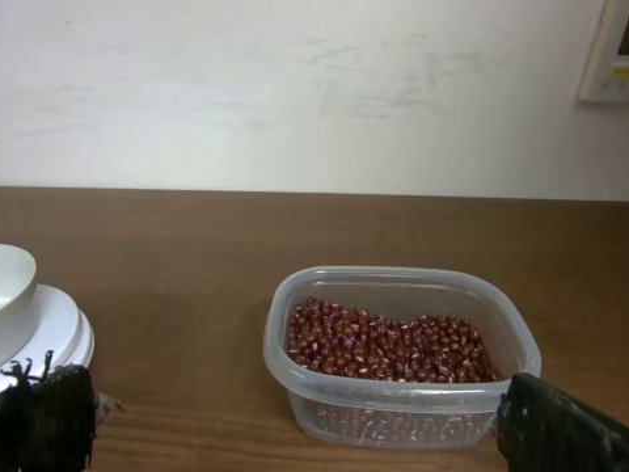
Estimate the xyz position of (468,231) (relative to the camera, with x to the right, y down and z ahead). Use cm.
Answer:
(19.1, -0.6, 53.5)

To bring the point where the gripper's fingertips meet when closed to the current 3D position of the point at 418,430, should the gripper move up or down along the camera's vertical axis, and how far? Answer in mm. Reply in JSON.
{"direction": "down", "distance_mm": 81}

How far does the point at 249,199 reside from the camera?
1.996ft

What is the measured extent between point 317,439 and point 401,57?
1.497ft

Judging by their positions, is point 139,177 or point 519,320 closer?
point 519,320

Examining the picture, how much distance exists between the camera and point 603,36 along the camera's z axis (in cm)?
51.1

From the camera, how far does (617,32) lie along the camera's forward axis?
0.51 m

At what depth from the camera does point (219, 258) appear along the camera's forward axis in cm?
46.8

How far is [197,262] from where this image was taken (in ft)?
1.50

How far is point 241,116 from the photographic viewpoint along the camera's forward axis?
58.0 centimetres

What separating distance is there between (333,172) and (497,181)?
23.5 cm

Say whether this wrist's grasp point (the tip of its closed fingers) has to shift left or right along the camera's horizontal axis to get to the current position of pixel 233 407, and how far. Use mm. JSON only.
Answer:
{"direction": "left", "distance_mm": 54}

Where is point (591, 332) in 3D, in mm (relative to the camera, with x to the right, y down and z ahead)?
(242, 84, 375)

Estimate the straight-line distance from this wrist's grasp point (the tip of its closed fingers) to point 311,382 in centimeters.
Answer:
14.0

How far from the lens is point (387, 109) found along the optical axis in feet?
1.87

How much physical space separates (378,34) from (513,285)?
0.34m

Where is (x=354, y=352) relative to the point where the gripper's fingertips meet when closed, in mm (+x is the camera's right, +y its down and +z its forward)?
(28, 40, 181)

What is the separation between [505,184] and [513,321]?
39.8cm

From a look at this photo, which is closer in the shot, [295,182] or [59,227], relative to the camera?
[59,227]

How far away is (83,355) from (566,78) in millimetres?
616

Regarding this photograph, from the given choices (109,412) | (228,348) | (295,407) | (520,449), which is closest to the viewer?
(520,449)

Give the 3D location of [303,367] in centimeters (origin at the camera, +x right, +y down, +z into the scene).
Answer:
(-0.6, 7.2, 23.3)

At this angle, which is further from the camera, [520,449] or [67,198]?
[67,198]

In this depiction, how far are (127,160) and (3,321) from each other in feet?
1.32

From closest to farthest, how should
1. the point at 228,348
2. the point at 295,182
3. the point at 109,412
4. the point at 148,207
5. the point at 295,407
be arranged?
the point at 295,407 → the point at 109,412 → the point at 228,348 → the point at 148,207 → the point at 295,182

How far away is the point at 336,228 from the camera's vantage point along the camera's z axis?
1.758 ft

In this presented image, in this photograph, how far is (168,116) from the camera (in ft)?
1.91
